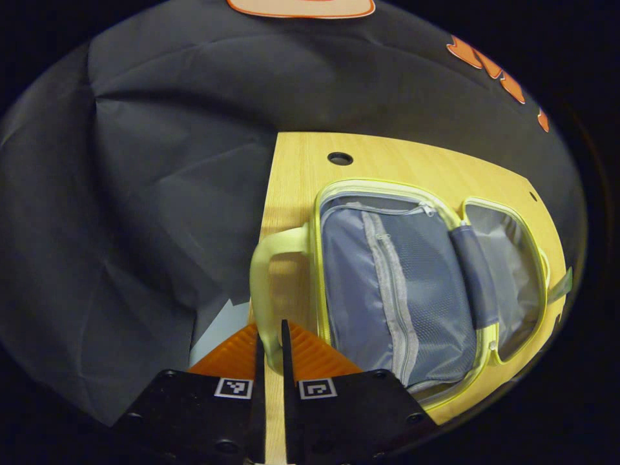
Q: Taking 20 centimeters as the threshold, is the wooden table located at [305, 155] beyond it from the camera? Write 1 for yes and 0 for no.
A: 1
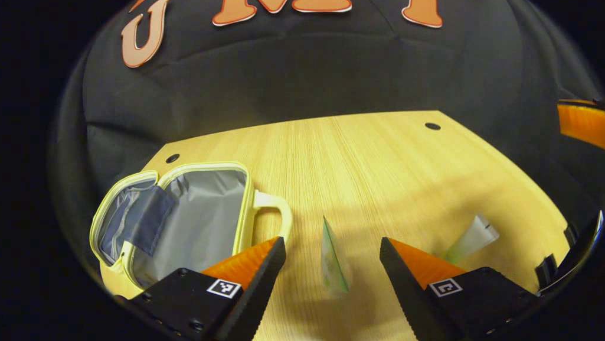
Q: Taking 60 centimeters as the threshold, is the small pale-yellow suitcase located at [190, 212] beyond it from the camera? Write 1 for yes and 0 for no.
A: 0
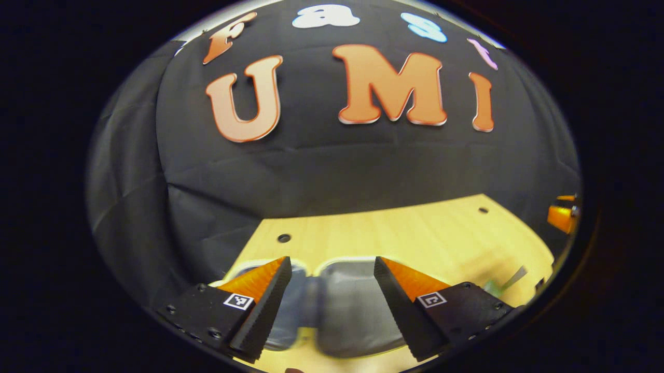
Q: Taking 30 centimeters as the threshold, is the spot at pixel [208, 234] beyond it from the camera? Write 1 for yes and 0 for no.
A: 1
